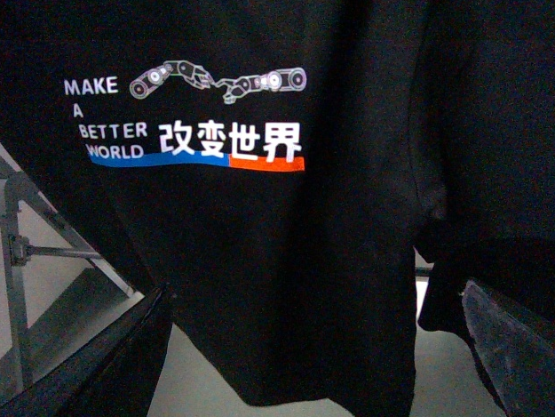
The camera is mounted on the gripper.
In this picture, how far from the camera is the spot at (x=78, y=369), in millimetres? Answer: around 67 millimetres
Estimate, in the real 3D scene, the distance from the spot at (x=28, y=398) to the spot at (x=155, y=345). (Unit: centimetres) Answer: around 2.9 centimetres
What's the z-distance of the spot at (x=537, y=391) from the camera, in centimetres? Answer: around 7.5 centimetres
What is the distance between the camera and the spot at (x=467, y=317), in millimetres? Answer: around 97 millimetres
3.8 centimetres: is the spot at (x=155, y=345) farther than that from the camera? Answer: yes
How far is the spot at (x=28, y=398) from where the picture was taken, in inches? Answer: around 2.4 inches
